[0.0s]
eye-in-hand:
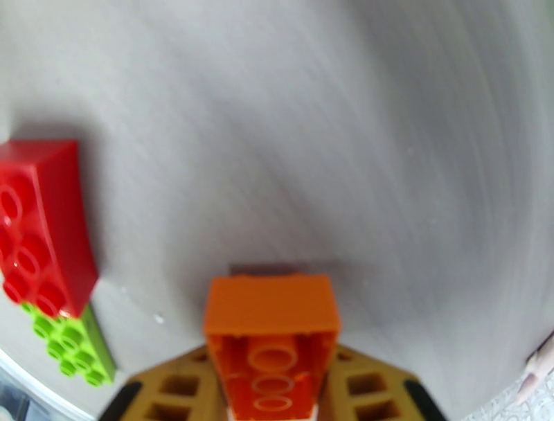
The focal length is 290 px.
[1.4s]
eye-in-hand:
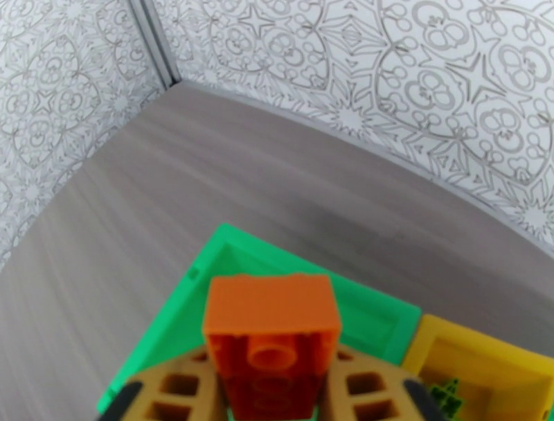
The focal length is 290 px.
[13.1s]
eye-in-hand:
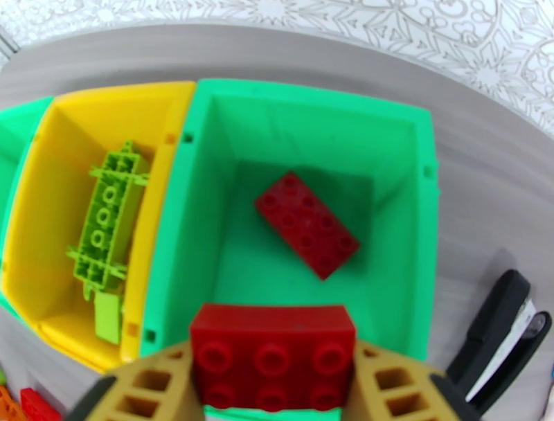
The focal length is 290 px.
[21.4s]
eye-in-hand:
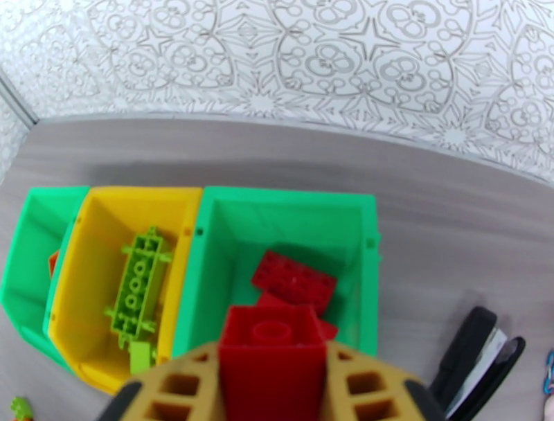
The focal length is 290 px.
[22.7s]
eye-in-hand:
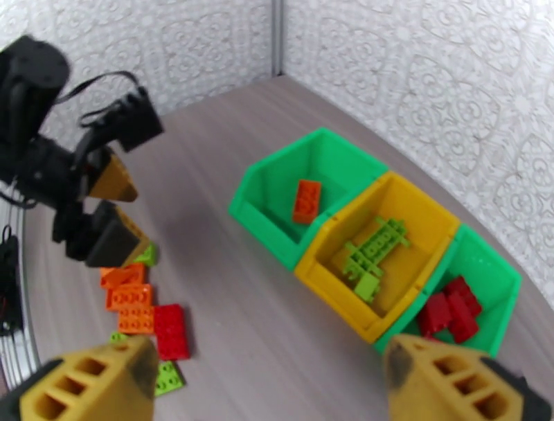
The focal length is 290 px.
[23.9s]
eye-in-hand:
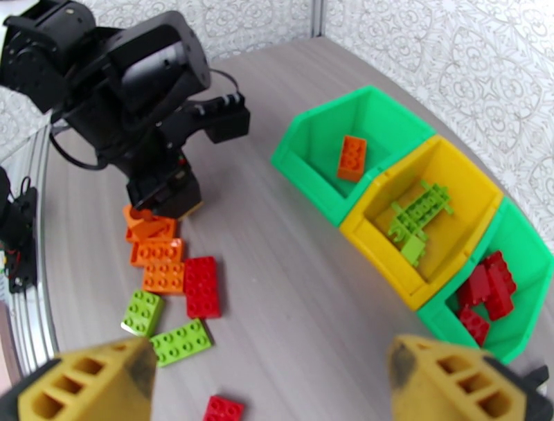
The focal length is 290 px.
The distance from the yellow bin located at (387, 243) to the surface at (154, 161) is 23.8 cm.
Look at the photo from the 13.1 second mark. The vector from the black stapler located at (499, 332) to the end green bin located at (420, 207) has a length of 13.4 cm.
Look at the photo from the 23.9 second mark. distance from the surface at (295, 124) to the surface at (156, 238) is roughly 21.0 cm
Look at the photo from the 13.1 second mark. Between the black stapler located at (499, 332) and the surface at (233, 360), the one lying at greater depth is the black stapler located at (499, 332).
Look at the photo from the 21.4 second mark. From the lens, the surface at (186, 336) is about 15.7 cm away.
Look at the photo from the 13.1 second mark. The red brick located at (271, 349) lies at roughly 6.6 cm from the camera.
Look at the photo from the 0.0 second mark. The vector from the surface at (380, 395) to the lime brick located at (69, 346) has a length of 11.2 cm.
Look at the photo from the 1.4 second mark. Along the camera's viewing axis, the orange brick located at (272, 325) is 6.1 cm out.
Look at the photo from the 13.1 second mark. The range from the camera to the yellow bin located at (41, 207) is 14.6 cm.
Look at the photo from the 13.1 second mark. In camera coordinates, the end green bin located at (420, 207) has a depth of 11.4 cm.
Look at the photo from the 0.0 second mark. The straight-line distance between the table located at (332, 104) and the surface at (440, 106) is 3.1 cm.
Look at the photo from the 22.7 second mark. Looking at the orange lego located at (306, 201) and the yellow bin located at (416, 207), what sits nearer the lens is the yellow bin.
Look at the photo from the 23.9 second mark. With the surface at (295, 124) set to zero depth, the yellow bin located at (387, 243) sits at -5.9 cm.
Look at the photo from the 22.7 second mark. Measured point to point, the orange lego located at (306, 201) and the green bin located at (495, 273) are 28.2 cm apart.
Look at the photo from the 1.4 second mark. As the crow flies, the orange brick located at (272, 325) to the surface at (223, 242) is 10.3 cm.
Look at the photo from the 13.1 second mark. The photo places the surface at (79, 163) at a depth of 18.1 cm.
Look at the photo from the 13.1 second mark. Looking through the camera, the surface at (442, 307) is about 17.4 cm away.
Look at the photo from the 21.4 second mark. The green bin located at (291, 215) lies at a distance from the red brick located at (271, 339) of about 12.9 cm.
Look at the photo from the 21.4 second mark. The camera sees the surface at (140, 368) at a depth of 18.8 cm.
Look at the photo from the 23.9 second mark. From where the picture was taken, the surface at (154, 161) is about 25.3 cm away.
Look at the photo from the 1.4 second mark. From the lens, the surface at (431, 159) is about 27.0 cm away.
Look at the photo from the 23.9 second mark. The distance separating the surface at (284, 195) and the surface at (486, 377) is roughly 32.1 cm.
